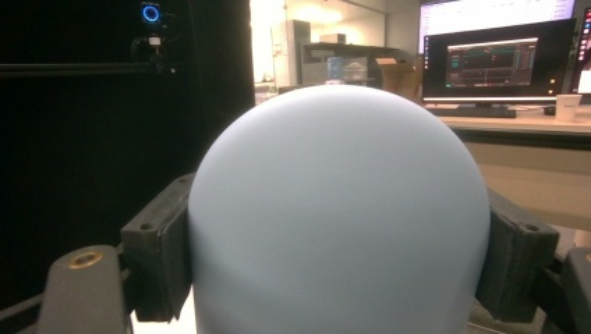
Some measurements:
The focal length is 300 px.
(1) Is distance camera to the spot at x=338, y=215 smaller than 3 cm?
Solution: no
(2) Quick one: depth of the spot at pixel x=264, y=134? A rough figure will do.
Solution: 7 cm
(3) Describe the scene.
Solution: A gripper with dark jaws has a large, smooth, rounded object between its fingers, filling the middle of the view. Behind it on the right is a desk with computer screens, a keyboard and a cup. The left side is mostly black, with a small camera-like device mounted near a horizontal bar.
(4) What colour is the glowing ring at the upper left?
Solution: The glowing ring is blue.
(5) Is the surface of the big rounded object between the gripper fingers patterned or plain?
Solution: It is plain and smooth, with no visible pattern or markings.
